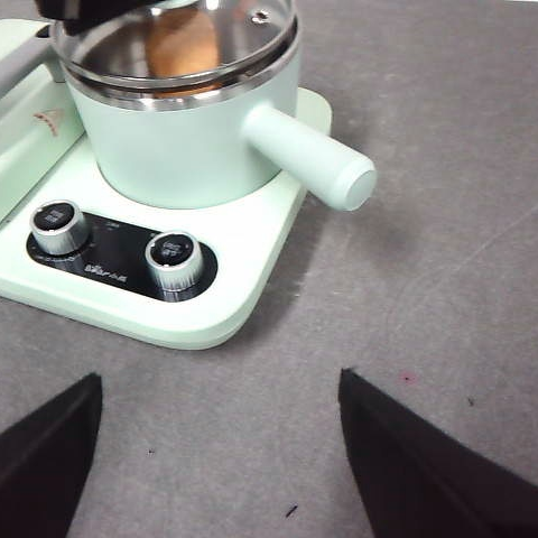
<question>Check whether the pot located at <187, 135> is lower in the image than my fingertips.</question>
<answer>no</answer>
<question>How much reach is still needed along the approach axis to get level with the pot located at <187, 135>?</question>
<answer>20.6 cm</answer>
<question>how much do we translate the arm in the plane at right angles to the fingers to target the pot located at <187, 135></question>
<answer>1.8 cm left, 3.7 cm up</answer>
